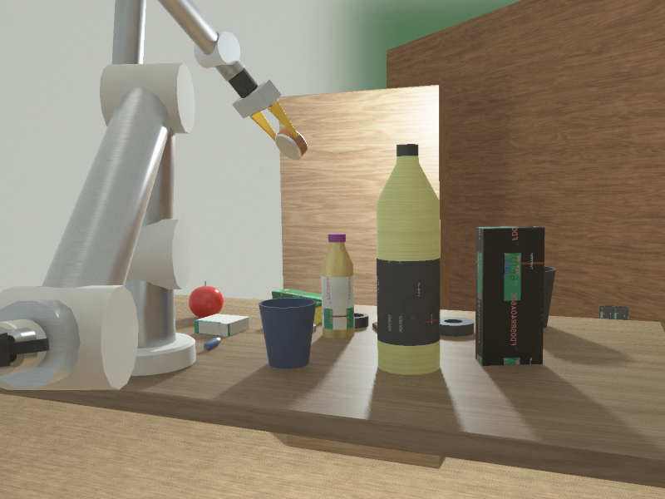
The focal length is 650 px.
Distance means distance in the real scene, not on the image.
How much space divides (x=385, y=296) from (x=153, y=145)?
14.49 inches

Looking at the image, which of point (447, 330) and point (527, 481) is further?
point (527, 481)

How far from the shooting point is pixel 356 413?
73.6 centimetres

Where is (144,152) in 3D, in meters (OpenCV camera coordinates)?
(-0.240, -0.124, 0.831)

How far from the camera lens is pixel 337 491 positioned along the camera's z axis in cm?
257.6

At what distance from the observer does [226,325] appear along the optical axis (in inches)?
44.30

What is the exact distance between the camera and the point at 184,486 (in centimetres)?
264.2

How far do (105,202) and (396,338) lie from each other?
0.41m

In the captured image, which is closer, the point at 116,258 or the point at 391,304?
the point at 116,258

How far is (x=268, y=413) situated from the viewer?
761mm

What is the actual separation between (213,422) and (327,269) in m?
0.38

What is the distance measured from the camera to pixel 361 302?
9.248 feet

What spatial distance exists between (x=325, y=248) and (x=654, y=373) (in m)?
2.05

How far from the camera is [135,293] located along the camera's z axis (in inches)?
35.60

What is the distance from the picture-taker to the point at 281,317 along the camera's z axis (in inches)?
35.62

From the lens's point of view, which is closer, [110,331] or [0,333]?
[0,333]

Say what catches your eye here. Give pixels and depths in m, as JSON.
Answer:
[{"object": "box", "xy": [221, 324], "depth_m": 1.130}, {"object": "bottle", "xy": [408, 269], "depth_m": 0.869}]

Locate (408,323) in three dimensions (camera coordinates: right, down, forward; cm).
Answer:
(10.2, 10.0, 87.6)
